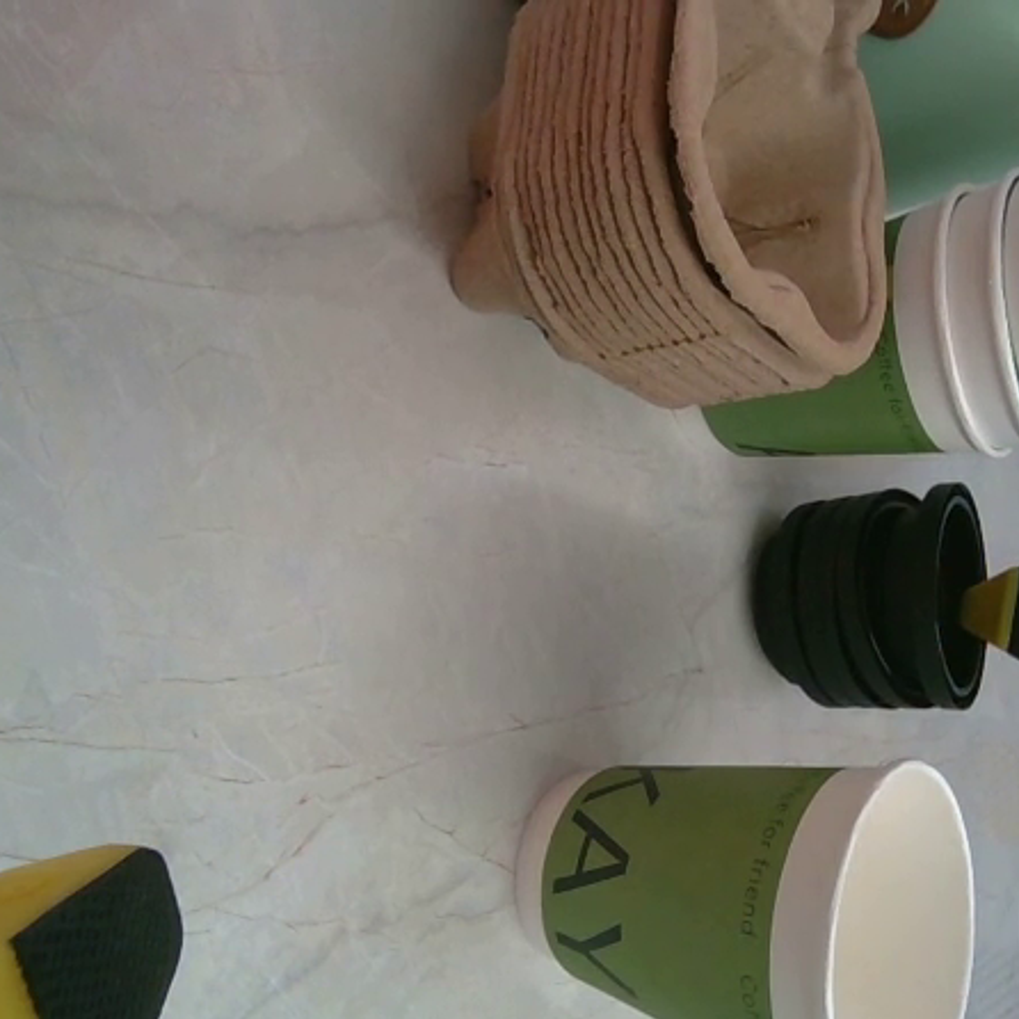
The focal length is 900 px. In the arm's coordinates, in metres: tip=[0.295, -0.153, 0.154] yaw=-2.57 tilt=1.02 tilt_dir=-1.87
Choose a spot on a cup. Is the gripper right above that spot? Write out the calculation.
Cup: pixel (775, 912)
Where the gripper would land: (69, 786)
Error right in the image ~ 0.111 m
Error up in the image ~ -0.032 m
Image right, in the arm's axes = (cos(yaw), sin(yaw)) = (cos(-2.57), sin(-2.57)) = (-0.841, -0.541)
Image up, in the arm's axes = (-sin(yaw), cos(yaw)) = (0.541, -0.841)
Move = error right * image right + error up * image up = 0.111 * (-0.841, -0.541) + (-0.032) * (0.541, -0.841) = (-0.111, -0.033) m
New position = tip + move = (0.295, -0.153) + (-0.111, -0.033) = (0.184, -0.186) m
Distance to move = sqrt((-0.111)**2 + (-0.033)**2) = 0.116 m
Lined up (within 0.02 m)? 0.116 >= 0.02, so no
